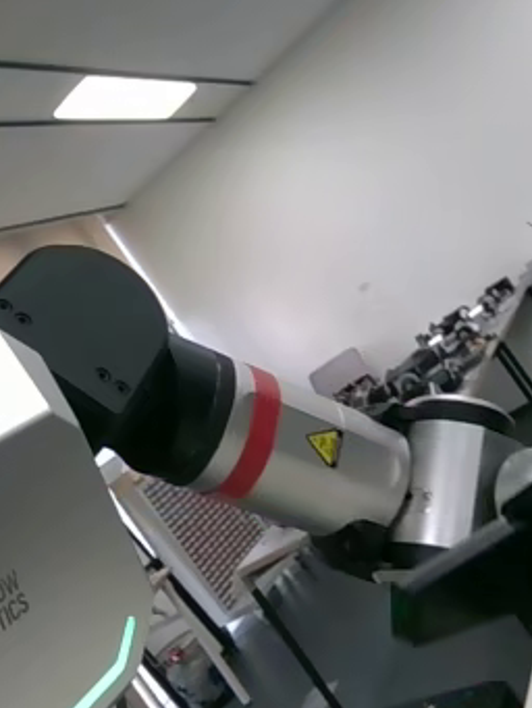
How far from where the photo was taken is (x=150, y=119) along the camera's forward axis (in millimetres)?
5056

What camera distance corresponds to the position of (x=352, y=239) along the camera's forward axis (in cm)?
565.7

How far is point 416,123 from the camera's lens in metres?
5.369

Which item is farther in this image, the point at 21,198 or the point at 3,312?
the point at 21,198

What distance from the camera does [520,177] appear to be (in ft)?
17.134

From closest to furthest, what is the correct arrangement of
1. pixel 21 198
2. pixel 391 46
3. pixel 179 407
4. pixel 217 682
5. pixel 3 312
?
pixel 3 312, pixel 179 407, pixel 217 682, pixel 21 198, pixel 391 46

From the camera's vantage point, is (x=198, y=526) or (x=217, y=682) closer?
(x=198, y=526)

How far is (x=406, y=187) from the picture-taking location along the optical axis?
5.469m

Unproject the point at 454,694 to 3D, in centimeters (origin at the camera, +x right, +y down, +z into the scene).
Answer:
(53.4, 97.4, 232.7)

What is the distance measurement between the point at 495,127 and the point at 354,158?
2.872 feet

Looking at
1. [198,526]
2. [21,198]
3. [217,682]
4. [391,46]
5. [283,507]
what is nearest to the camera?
[283,507]

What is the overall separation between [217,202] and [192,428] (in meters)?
5.591

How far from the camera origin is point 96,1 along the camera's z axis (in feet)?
11.559

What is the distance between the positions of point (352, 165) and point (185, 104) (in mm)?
1156

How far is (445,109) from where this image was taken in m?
5.296

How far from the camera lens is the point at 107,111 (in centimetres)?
456.5

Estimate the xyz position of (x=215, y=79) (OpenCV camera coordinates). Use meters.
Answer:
(-0.326, -1.690, 5.188)

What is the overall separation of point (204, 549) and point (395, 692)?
89.6 cm

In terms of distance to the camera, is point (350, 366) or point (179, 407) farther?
point (350, 366)

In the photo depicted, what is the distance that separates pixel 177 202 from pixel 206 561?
11.234 ft

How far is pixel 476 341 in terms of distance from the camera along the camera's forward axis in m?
4.280

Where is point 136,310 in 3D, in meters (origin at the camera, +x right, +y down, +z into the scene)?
(-0.070, -0.023, 0.437)

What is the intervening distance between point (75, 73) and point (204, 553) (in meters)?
2.358
